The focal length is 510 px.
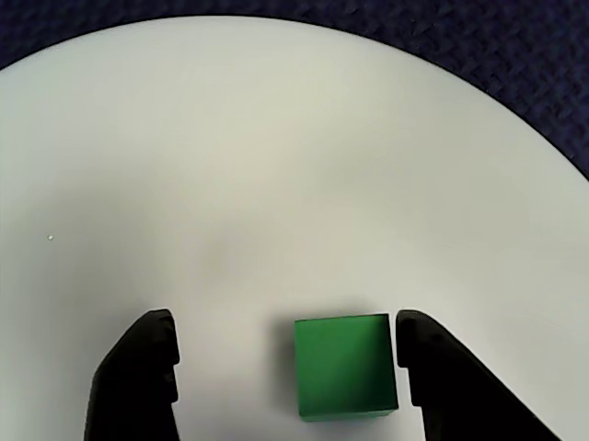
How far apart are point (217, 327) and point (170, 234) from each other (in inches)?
1.07

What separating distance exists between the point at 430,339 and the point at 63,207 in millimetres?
100

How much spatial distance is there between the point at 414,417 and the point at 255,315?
48 mm

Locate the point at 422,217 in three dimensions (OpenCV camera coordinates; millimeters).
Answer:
(23, 0, 128)

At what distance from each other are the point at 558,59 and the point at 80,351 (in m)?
0.165

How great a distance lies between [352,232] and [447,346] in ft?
0.152

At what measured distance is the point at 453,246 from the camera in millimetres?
126

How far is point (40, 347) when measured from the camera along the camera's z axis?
0.112 metres

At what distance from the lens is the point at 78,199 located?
122 mm

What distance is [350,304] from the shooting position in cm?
12.5

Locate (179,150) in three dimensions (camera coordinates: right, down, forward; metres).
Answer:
(-0.040, -0.018, 0.128)

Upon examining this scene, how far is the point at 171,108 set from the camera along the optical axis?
12.7cm

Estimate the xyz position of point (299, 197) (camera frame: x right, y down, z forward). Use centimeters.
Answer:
(-0.8, -0.5, 13.0)

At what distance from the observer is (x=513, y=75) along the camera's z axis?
142mm

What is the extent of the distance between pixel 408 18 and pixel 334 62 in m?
0.037

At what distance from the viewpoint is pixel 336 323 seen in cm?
10.9

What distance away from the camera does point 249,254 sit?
127mm

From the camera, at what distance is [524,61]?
5.53 inches
